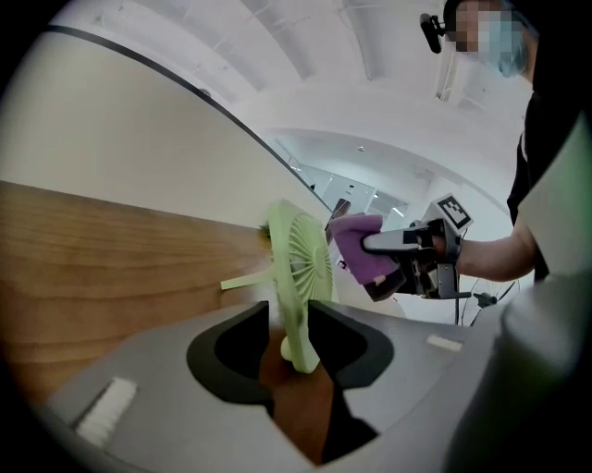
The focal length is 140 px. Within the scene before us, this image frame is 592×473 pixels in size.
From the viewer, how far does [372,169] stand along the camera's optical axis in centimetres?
305.0

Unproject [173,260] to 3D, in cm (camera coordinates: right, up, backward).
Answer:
(-15.9, -3.4, -15.1)

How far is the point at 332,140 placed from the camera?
2.005 m

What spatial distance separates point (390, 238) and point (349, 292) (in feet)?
0.826

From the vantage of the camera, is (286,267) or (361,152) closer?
(286,267)

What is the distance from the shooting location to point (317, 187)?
399.8cm

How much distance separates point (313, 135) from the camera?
6.900 ft

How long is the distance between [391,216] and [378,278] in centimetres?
372.1

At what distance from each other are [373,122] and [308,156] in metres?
2.662

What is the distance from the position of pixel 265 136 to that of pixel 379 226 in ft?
12.512

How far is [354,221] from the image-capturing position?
0.600ft

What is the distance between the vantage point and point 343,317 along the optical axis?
0.253ft

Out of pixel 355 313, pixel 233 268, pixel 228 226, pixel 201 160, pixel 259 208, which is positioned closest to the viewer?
pixel 355 313

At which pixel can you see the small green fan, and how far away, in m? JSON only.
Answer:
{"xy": [301, 263], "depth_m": 0.121}

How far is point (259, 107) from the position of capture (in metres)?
2.699

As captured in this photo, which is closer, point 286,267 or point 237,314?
point 237,314

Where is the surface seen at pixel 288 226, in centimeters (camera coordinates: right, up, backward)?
(-0.4, 0.7, -12.1)

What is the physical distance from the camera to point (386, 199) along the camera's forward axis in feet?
10.205
